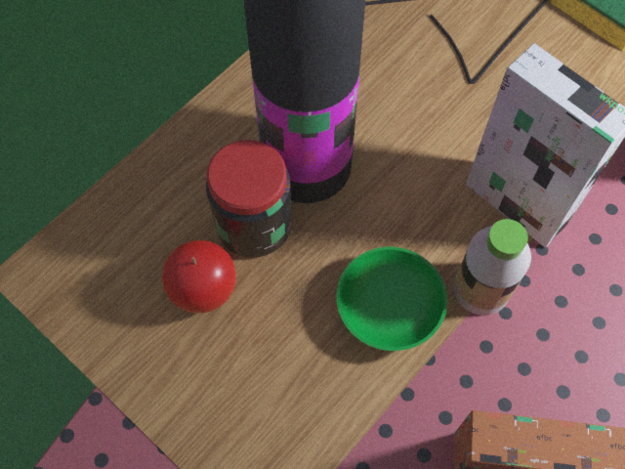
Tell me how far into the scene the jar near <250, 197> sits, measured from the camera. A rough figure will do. It's roughly 66 cm from the lens.
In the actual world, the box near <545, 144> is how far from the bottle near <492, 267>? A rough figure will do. They're about 11 cm apart.
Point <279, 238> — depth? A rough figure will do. Looks like 73 cm.
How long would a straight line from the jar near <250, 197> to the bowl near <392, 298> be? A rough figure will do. approx 16 cm
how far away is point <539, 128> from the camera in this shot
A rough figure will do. Approximately 63 cm.
